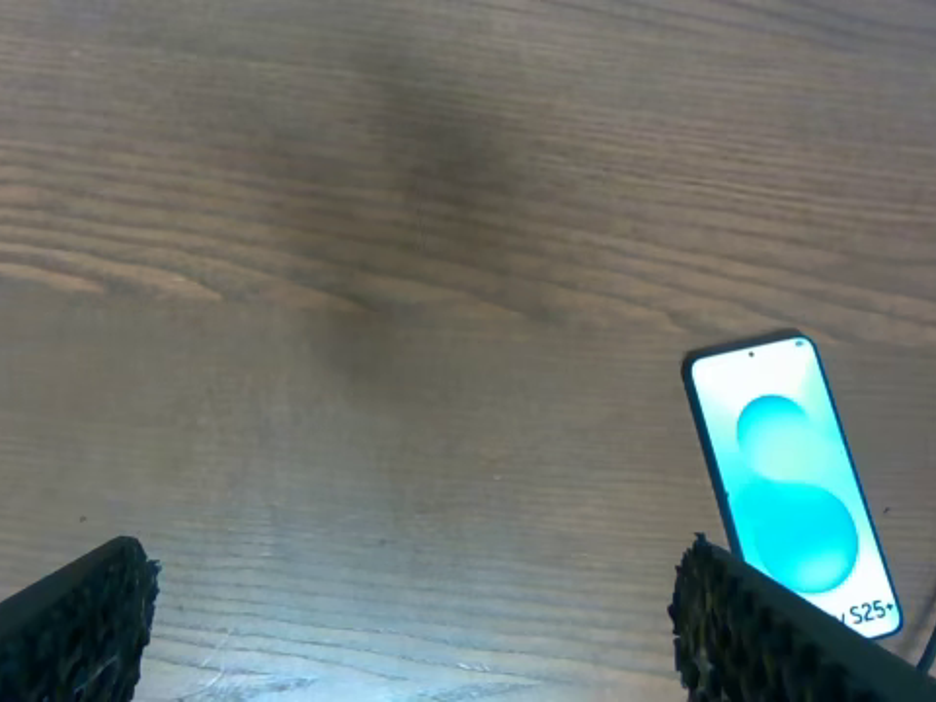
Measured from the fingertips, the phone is 30.2cm away.
